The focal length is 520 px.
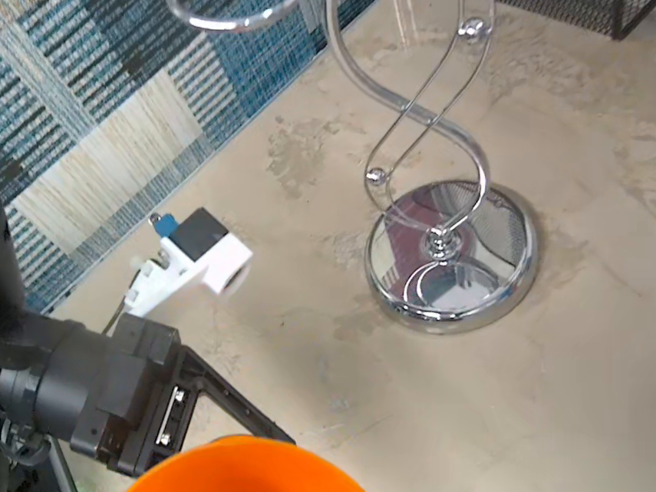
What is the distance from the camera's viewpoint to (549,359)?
1.393 ft

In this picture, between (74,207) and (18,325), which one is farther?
(74,207)

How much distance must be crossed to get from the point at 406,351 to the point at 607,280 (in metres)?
0.164

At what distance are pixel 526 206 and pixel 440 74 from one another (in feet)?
0.677

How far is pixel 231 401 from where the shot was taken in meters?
0.269

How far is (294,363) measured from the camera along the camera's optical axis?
48.4cm

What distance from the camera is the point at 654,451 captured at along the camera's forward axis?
374 mm

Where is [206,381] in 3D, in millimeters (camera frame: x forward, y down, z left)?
(263, 67, 65)

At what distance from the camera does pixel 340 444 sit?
43.1cm

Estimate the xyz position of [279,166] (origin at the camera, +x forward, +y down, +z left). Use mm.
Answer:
(636, -89, 63)

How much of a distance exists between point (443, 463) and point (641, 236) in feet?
0.770

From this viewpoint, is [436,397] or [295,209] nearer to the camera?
[436,397]

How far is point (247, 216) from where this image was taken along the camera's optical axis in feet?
1.993

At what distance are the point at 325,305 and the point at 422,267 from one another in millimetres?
97

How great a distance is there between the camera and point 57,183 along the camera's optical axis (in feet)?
2.069

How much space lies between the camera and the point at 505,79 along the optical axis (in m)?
0.601

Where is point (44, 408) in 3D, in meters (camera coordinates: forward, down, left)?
(0.234, 0.075, 0.140)

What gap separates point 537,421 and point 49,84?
0.588 m

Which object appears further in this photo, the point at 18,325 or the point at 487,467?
the point at 487,467

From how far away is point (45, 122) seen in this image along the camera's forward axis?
58.8 cm

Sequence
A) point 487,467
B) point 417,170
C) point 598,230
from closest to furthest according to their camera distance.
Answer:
point 487,467 → point 598,230 → point 417,170

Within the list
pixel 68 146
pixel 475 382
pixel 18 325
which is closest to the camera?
pixel 18 325

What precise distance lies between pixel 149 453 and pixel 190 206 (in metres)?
0.442
